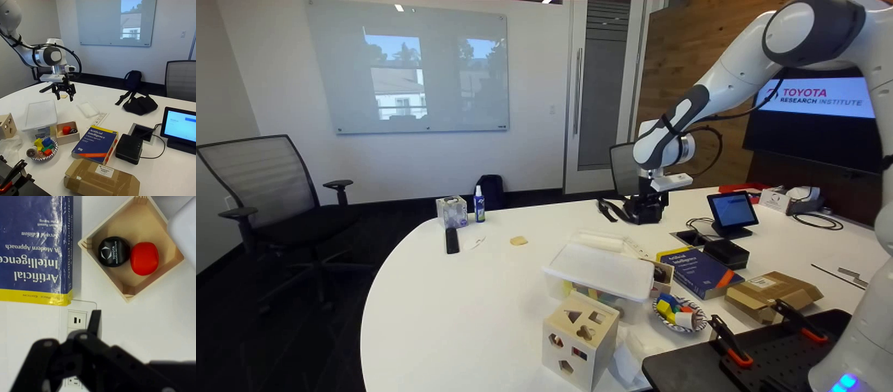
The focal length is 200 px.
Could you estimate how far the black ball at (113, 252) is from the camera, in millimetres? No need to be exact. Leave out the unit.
316
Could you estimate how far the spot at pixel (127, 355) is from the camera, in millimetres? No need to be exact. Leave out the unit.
91
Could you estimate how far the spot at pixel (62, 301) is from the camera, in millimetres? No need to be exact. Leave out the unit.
366
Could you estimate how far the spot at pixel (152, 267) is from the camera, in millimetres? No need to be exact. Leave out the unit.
325
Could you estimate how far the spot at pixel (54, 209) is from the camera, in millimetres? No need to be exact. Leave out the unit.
331
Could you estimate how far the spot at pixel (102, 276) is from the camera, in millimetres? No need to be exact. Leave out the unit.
382
